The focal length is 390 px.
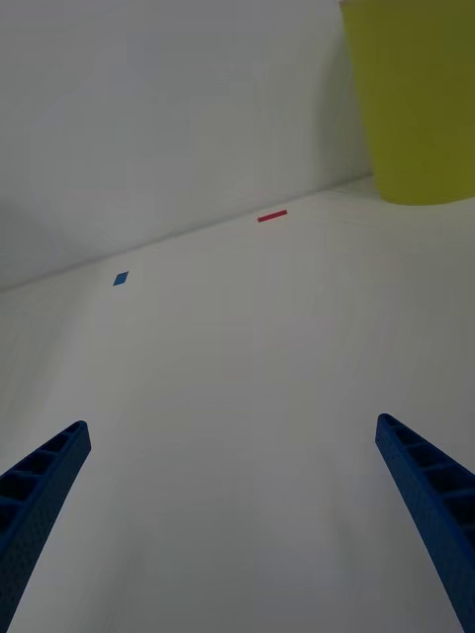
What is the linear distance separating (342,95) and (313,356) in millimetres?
433

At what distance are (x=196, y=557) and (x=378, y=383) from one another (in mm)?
161

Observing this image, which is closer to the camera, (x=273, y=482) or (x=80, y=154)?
(x=273, y=482)

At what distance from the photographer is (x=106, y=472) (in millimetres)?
281

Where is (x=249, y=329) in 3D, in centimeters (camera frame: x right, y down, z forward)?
(1.3, 1.1, 37.3)

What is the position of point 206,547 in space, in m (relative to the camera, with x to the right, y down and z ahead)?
(-0.017, 0.127, 0.214)

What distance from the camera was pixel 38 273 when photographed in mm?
664

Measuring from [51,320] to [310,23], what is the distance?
519mm

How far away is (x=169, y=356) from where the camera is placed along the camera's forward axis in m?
0.375

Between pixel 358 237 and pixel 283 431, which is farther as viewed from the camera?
pixel 358 237

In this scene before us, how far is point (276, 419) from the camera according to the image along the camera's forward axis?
27.3 centimetres

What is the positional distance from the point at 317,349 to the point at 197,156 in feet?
1.282

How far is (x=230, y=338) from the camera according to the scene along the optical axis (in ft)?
1.214

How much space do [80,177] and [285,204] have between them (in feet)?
1.037

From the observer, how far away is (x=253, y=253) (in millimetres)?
505

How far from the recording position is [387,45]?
0.384m

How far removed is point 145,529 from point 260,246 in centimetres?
37.0

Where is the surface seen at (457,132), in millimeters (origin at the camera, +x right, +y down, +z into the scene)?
(232, -195, 403)

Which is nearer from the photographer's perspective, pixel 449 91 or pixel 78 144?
pixel 449 91

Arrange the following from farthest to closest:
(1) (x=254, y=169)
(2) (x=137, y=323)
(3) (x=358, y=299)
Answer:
1. (1) (x=254, y=169)
2. (2) (x=137, y=323)
3. (3) (x=358, y=299)

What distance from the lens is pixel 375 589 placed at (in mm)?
176

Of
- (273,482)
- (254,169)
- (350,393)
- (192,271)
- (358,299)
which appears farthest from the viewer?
(254,169)

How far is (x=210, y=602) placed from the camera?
19.2 centimetres
